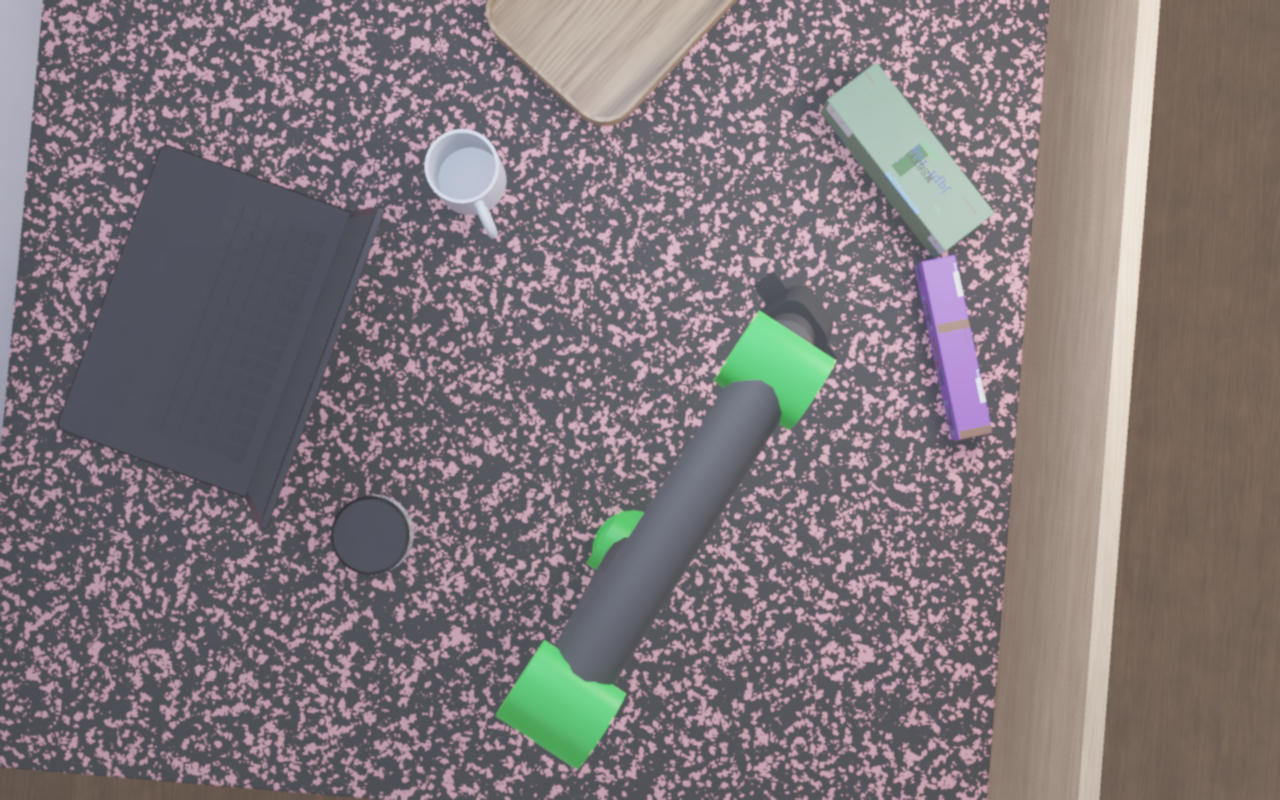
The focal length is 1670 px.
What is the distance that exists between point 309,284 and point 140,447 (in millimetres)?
253

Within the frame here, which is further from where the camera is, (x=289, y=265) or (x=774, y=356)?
(x=289, y=265)

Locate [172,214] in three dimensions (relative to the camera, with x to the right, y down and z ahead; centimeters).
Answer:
(-50.6, -20.1, 180.4)

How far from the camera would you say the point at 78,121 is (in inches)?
71.62

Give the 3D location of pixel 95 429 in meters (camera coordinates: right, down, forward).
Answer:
(-0.588, 0.032, 1.798)

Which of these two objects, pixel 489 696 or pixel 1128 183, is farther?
pixel 489 696

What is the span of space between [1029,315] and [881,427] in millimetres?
335

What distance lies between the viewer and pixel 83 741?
1801 mm

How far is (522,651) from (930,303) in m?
0.57

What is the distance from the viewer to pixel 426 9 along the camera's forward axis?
1822 millimetres

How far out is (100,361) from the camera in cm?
180.0

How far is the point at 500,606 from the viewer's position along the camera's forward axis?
1.80 meters

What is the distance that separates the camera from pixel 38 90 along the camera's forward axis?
1.82 meters

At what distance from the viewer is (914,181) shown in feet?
5.72

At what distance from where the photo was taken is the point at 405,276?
1.81m

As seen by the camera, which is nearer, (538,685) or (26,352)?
(538,685)

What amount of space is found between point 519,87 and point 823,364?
2.258 ft
